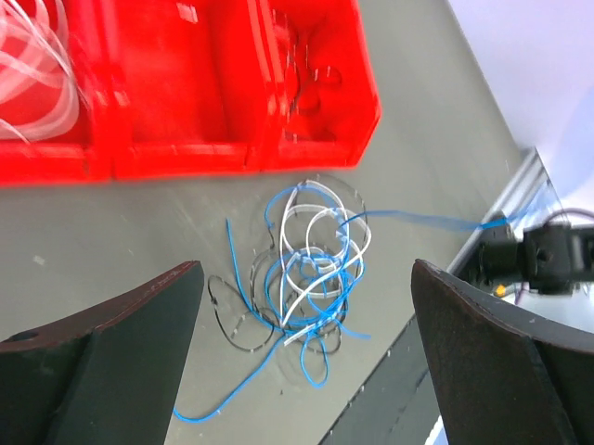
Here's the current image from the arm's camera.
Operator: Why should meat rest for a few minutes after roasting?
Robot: Resting helps the meat hold on to its juices when it is sliced.
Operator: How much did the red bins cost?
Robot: Can't tell from the photo.
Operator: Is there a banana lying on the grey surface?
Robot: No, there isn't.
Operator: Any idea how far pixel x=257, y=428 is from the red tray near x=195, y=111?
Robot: 29.3 cm
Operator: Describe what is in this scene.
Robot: A tangle of blue, white and dark cables lies on a grey surface, beneath some red bins at the top of the photo. One of the bins holds white cables. Two dark gripper fingers reach in from the bottom, and some black equipment is visible on the right.
